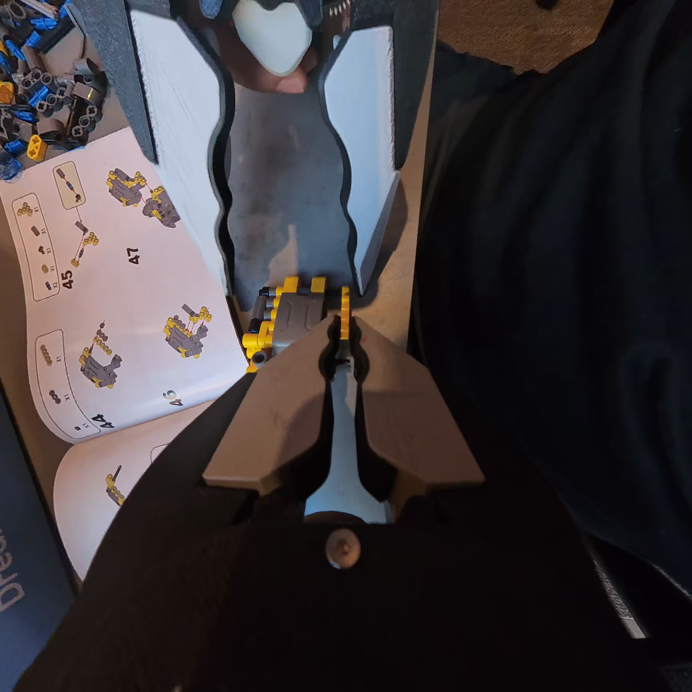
(1) Estimate the camera's range to the spot at pixel x=128, y=409. Use m. Return JSON.
Solution: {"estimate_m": 0.174}
(2) The spot at pixel x=455, y=111 to the spot at pixel x=121, y=96, how far? Use m. Return JSON.
Solution: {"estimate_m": 0.255}
(3) does the spot at pixel x=627, y=318 sit closer to the lens than the spot at pixel x=24, y=421 does
Return JSON.
Solution: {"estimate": true}
